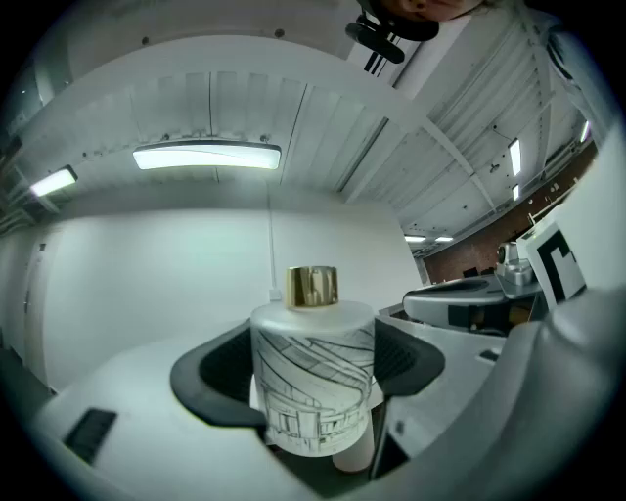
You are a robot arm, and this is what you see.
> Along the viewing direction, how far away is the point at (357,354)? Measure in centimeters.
7.9 cm
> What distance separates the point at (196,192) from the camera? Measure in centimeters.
128.4 cm
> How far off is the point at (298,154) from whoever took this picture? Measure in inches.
55.1 in
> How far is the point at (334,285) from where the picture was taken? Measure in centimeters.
10.0 cm
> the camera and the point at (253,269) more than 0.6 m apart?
yes
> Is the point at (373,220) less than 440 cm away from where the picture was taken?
yes
